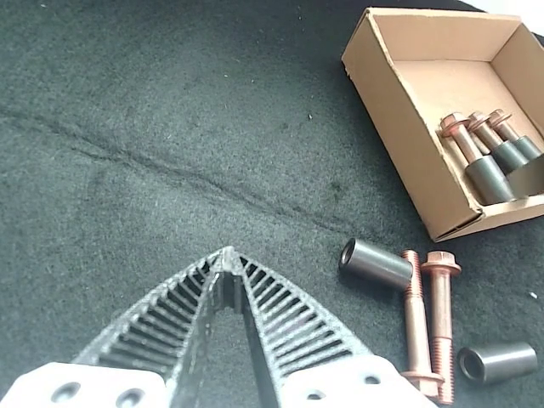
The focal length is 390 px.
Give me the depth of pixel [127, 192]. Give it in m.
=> 0.188 m or so.
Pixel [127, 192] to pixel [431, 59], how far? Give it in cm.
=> Roughly 26.2 cm in a straight line.
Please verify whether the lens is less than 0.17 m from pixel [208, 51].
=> no
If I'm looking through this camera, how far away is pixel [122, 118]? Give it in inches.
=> Maybe 8.1 in.
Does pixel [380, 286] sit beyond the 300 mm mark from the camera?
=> no
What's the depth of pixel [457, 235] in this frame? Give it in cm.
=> Pixel [457, 235] sits about 22.7 cm away.
